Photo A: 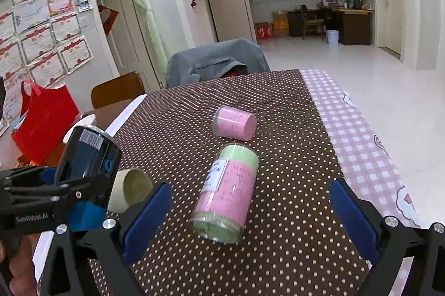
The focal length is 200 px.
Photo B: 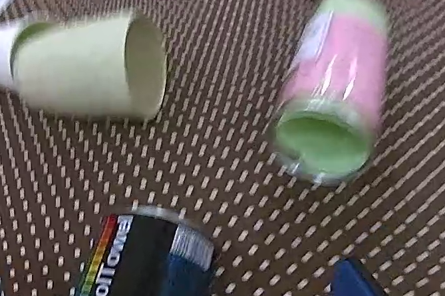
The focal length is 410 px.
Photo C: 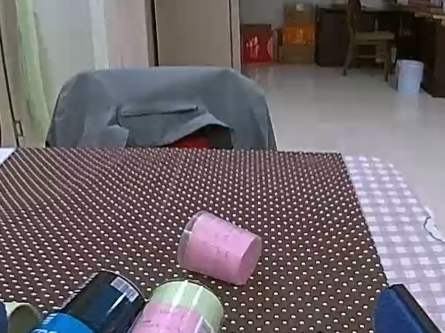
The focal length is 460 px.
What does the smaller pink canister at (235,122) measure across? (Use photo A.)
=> 6.0 centimeters
